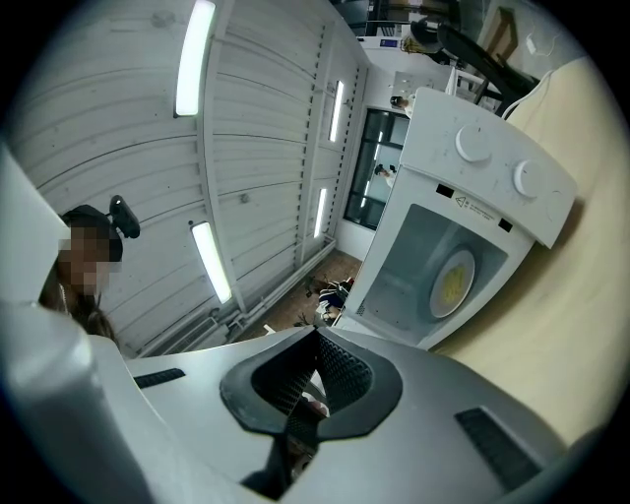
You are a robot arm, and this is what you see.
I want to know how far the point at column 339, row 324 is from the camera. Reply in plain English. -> The point at column 339, row 324 sits about 33.7cm away.
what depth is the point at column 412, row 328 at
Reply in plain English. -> 32.5cm, roughly.
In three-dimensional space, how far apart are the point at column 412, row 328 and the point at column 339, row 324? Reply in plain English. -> My estimate is 20.1cm.
